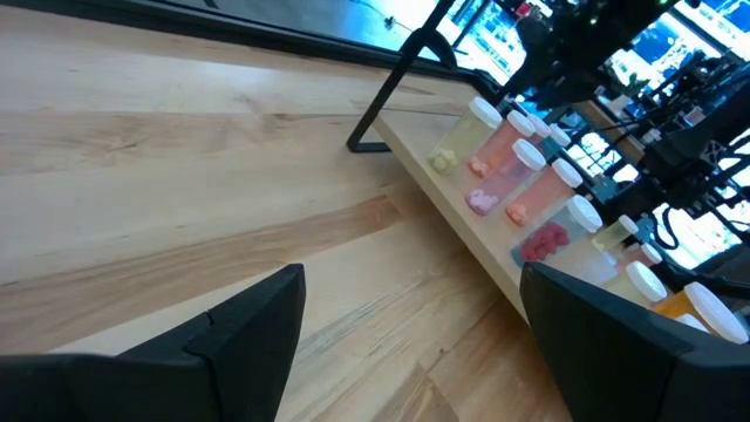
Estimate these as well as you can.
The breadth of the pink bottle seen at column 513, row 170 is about 2.2 cm.
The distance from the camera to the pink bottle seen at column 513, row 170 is 27.6 cm.
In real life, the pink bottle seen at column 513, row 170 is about 6.3 cm long.
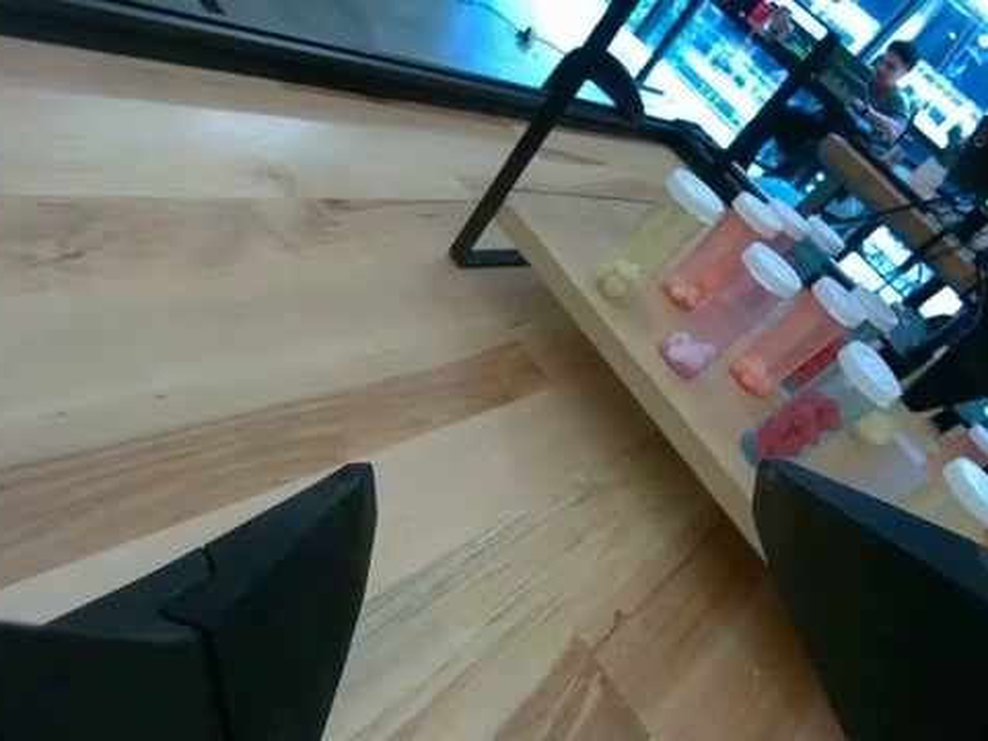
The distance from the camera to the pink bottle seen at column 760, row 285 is 26.8 cm.
